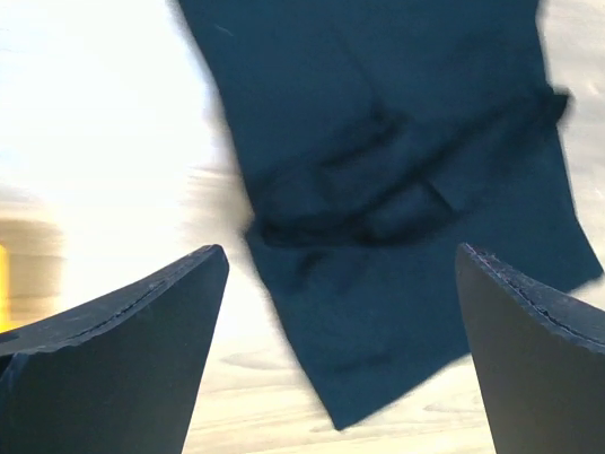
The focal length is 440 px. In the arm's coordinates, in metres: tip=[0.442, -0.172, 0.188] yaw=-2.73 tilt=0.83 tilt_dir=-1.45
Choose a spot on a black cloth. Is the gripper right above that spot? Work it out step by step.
Black cloth: pixel (373, 54)
Going straight down, the gripper lands at: (281, 207)
Offset right in the picture: about 0.062 m
Offset up in the picture: about 0.099 m
Picture right, in the arm's axes = (cos(yaw), sin(yaw)) = (cos(-2.73), sin(-2.73)) = (-0.916, -0.400)
Picture up, in the arm's axes = (-sin(yaw), cos(yaw)) = (0.400, -0.916)
Move = offset right * picture right + offset up * picture up = 0.062 * (-0.916, -0.400) + 0.099 * (0.400, -0.916) = (-0.017, -0.115) m
New position = tip + move = (0.442, -0.172) + (-0.017, -0.115) = (0.425, -0.287) m
Length of the move = sqrt((-0.017)^2 + (-0.115)^2) = 0.116 m
Lined up (within 0.02 m)? 0.116 >= 0.02, so no
